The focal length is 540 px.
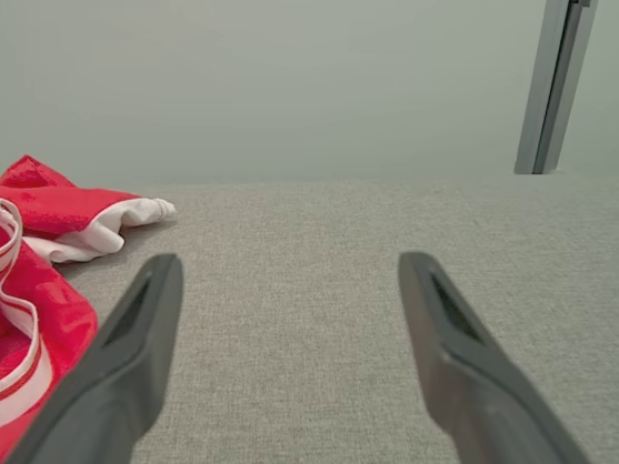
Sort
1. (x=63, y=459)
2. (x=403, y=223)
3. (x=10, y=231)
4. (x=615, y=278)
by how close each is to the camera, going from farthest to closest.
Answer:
(x=403, y=223) > (x=615, y=278) > (x=10, y=231) > (x=63, y=459)

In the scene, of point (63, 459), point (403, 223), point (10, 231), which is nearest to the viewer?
point (63, 459)

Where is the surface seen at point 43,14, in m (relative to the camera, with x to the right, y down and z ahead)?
(-0.329, -0.270, 0.662)

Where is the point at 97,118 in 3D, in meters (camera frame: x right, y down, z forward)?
(-0.287, -0.154, 0.728)

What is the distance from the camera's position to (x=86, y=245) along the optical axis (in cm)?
34.6

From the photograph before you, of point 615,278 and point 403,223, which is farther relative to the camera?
point 403,223

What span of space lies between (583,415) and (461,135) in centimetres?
57.6

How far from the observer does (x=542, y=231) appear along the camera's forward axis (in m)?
0.379

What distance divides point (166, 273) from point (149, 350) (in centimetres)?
1.9

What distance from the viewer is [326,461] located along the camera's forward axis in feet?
0.732

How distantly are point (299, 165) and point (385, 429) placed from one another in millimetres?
571

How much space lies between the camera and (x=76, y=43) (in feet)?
2.232

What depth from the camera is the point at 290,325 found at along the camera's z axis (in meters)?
0.295

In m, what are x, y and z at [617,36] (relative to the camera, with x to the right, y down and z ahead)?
(0.407, -0.260, 0.712)

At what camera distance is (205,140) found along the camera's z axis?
0.751 meters

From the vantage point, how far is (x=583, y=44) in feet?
2.356

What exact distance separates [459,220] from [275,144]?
40.8 centimetres

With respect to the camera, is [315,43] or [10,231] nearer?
[10,231]

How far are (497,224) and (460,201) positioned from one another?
0.048 meters

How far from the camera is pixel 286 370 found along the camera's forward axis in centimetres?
26.7

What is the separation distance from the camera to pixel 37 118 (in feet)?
2.377

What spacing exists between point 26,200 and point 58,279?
0.190 feet

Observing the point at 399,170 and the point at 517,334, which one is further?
the point at 399,170
